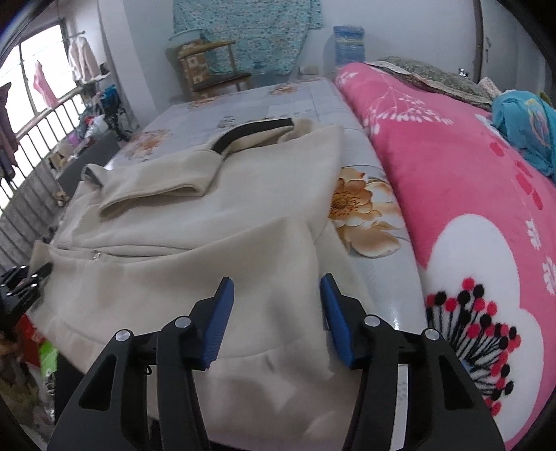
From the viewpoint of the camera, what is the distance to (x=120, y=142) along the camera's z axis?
5.372 feet

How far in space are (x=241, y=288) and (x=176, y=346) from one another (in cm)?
8.3

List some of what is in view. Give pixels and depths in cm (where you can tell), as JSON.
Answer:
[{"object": "pink flowered blanket", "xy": [451, 173], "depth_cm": 16.6}, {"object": "jacket", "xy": [191, 243], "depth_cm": 16.5}, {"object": "blue cloth", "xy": [524, 125]}]

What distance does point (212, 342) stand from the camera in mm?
75

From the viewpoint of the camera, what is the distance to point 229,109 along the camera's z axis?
468mm

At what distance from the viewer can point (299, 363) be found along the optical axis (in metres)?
0.103

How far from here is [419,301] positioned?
12.3cm

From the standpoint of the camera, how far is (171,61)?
139.6 cm

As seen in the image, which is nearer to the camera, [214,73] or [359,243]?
[359,243]

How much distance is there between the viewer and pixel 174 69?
4.830 feet

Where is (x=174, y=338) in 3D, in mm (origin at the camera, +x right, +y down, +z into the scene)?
(-36, 39, 64)

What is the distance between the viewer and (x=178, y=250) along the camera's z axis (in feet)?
0.539

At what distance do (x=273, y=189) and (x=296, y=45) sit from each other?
196.3 cm

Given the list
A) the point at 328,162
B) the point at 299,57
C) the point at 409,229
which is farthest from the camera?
the point at 299,57

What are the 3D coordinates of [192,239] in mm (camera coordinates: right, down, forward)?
(-68, 8, 167)

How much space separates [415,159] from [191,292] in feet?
0.878

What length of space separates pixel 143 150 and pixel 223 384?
0.491m

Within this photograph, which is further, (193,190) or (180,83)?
(180,83)
